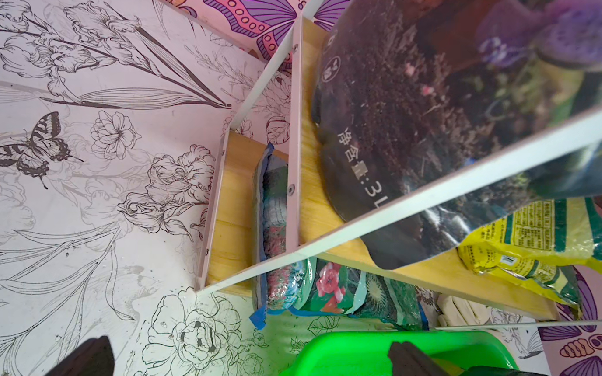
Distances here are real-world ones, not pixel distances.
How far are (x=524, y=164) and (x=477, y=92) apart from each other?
0.037 m

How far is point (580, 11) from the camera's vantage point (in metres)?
0.112

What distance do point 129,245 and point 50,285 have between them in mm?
77

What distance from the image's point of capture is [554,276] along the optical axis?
0.282 metres

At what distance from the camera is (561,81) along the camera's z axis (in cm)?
11.3

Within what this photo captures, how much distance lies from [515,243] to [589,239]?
0.132 feet

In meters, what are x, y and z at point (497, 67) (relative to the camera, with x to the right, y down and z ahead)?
(0.073, -0.043, 0.128)

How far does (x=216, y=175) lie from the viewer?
0.384 metres

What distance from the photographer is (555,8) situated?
4.60 inches

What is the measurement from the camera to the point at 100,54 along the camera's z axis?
35.3cm

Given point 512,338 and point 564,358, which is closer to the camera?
point 512,338

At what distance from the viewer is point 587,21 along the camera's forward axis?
0.365 ft

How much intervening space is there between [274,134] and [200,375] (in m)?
0.329

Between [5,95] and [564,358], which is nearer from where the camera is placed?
[5,95]

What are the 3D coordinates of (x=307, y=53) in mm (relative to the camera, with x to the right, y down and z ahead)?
(3, -99, 237)

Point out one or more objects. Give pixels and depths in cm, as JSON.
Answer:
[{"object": "yellow bag", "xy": [536, 250], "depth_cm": 23.6}, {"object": "colourful bag", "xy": [326, 291], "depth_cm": 30.5}]

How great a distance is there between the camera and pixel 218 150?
406 millimetres

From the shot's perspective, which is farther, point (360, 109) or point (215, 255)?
point (215, 255)
